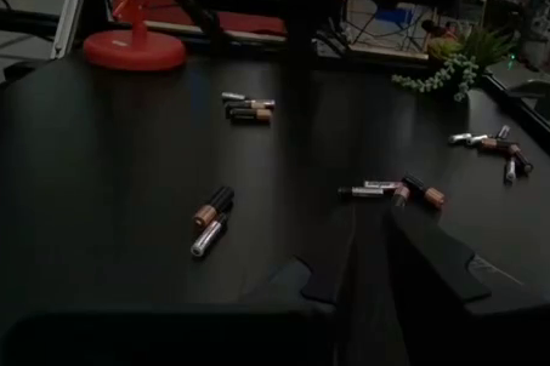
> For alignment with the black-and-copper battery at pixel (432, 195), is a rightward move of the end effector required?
yes
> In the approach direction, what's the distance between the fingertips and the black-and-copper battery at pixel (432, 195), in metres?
The approach depth from the fingertips to the black-and-copper battery at pixel (432, 195) is about 0.252 metres.
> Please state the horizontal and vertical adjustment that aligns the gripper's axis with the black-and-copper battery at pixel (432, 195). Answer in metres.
Aligning the claw with the black-and-copper battery at pixel (432, 195) in gripper coordinates takes 0.089 metres to the right and 0.118 metres down.
